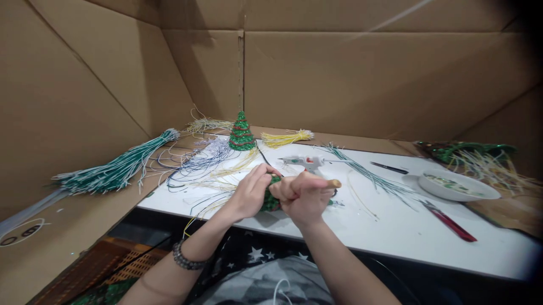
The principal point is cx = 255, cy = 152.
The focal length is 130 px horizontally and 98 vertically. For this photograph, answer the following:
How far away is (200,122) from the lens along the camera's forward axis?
2.182ft

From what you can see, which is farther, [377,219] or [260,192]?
[377,219]

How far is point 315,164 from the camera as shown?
0.319 metres

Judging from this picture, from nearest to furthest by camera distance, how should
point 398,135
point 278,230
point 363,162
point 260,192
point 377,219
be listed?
1. point 260,192
2. point 278,230
3. point 377,219
4. point 363,162
5. point 398,135

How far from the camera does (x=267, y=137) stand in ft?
1.779

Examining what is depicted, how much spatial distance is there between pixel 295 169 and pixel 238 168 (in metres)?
0.170

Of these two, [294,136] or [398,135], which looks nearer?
[294,136]

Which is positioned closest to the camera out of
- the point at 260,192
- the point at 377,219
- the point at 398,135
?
the point at 260,192

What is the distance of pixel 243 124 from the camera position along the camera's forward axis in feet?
1.431

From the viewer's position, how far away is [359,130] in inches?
26.05

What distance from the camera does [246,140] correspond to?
466 millimetres

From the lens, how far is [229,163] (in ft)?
1.347

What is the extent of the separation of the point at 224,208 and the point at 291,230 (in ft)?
0.442

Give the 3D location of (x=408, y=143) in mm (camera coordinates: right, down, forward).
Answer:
(700, -55, 614)

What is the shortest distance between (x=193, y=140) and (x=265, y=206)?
43.5 cm

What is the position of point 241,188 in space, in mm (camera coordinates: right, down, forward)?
(-22, 82, 231)

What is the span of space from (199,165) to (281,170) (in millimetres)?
240

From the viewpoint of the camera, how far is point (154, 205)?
275 mm

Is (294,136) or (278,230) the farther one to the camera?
(294,136)

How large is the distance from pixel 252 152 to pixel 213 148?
0.139 metres

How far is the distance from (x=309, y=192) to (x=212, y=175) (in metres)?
0.280

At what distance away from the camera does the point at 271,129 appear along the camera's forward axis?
0.681 metres

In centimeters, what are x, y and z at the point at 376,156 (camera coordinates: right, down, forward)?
(45.7, 1.7, 50.4)
